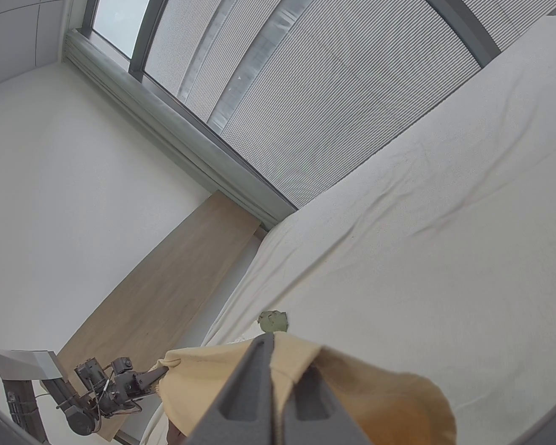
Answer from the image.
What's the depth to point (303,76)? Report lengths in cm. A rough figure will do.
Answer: ~100 cm
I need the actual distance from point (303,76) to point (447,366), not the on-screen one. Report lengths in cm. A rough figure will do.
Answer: ~123 cm
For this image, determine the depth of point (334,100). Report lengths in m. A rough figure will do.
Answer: ~1.02 m
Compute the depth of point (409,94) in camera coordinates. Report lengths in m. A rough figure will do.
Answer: ~0.86 m
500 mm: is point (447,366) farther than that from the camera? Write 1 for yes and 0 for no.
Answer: 0
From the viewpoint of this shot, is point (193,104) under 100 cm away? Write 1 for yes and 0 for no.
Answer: 0
